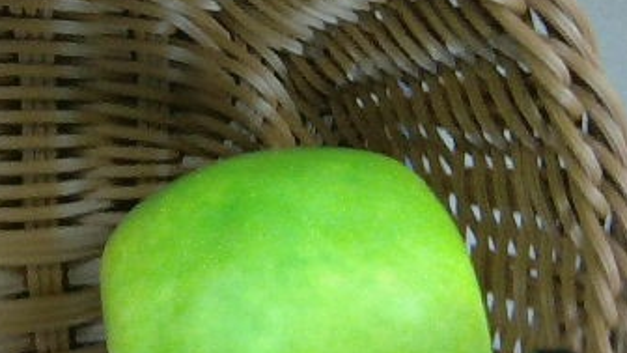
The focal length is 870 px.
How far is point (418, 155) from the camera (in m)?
0.21
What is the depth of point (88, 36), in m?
0.20
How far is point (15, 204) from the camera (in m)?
0.20
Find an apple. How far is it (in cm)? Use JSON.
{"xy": [297, 337], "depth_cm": 14.6}
